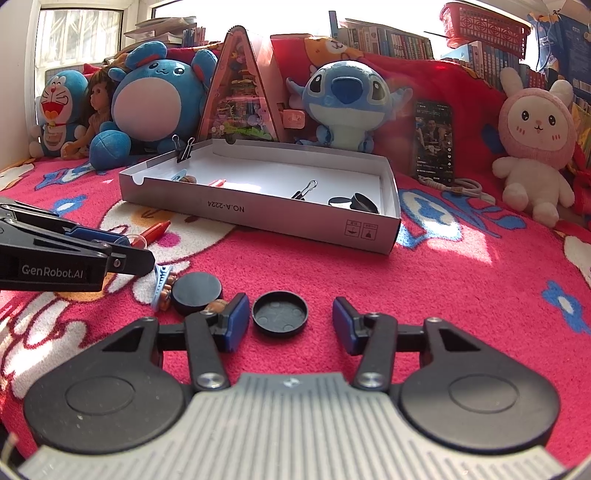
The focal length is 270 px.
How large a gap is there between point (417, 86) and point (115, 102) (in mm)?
578

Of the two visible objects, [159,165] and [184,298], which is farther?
[159,165]

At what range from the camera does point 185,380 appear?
0.381 feet

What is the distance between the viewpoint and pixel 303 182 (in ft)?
1.164

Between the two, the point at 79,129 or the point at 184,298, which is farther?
the point at 79,129

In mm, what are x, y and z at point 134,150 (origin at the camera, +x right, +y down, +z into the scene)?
(-318, -171, 472)

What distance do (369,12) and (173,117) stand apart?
0.574 metres

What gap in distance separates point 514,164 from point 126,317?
56.9cm

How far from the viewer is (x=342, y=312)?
11.8cm

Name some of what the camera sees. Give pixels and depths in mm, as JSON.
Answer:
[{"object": "black cap", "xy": [280, 313], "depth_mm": 161}, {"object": "black disc", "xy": [198, 292], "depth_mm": 161}, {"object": "blue clip", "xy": [161, 281], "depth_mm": 158}]

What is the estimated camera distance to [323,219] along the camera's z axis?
0.224m

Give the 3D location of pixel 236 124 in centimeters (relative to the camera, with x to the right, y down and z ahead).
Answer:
(-9.7, -19.6, 45.6)

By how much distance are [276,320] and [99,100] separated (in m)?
0.611

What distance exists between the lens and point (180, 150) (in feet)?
1.211

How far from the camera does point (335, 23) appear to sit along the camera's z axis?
44.8cm

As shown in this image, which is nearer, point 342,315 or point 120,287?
point 342,315

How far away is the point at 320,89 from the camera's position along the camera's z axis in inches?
15.16

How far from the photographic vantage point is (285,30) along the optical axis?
0.625 m
